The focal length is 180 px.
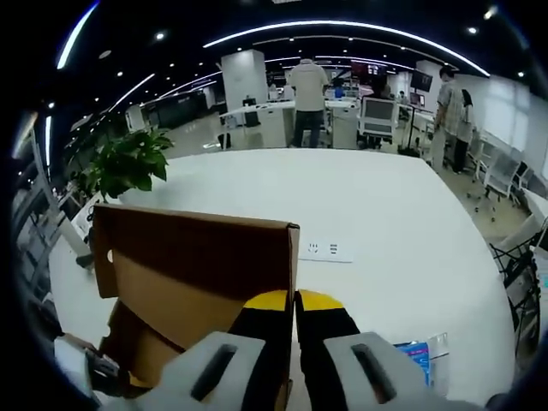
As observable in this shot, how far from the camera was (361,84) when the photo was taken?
221.3 centimetres

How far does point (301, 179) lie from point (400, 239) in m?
0.361

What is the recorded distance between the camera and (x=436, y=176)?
0.566m

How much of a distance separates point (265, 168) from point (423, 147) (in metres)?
3.439

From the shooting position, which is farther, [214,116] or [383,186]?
[214,116]

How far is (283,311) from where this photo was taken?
0.269 ft

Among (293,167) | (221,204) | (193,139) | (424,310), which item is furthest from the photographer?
(193,139)

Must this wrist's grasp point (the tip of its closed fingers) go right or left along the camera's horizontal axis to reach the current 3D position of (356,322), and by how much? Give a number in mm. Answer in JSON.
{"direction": "right", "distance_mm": 97}

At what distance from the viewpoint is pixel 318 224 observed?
16.42 inches

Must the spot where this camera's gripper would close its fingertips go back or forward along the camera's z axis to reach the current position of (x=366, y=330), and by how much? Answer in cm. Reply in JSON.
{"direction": "forward", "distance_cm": 8.8}

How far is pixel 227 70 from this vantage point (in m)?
3.870

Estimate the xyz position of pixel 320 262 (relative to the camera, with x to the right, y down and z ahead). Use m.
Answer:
(0.063, 0.103, 0.334)

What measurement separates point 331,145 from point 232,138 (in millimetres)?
2254

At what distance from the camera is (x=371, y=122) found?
6.471 ft

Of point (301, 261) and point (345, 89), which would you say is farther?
point (345, 89)

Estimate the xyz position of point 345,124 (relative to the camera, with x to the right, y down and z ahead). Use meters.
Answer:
(0.893, -1.319, 2.497)

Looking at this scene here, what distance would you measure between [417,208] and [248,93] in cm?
534.1

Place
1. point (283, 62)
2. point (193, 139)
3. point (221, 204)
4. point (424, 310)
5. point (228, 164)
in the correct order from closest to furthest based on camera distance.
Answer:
point (424, 310), point (221, 204), point (228, 164), point (193, 139), point (283, 62)

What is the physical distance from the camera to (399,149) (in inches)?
108.21

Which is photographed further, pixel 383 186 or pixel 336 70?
pixel 336 70

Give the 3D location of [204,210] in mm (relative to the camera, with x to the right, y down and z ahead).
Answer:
(-252, 3, 500)

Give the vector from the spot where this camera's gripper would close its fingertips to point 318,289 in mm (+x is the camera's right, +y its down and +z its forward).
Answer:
(42, 85, 161)

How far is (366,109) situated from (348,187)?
1.983 m

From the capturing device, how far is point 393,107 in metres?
1.714

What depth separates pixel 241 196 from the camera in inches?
21.20

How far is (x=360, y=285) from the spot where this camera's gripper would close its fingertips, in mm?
211

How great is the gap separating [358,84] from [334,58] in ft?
10.933
